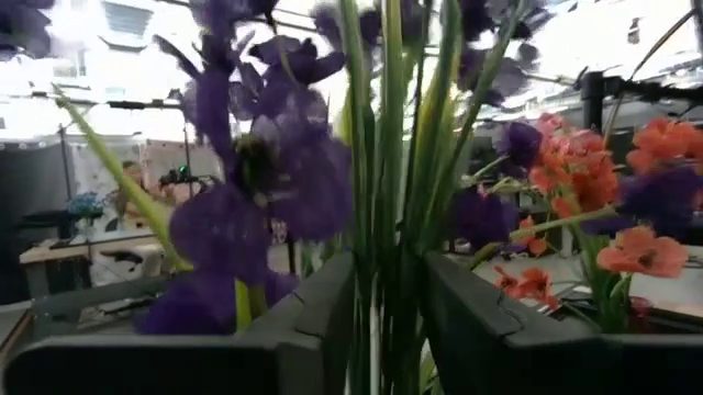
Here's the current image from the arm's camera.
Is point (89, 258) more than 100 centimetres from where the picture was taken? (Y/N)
Y.
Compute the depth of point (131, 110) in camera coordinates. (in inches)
121.7 inches.
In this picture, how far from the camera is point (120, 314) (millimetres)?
2557 millimetres.
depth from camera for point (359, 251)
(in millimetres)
102 millimetres.
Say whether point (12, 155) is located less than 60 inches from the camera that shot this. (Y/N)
N.
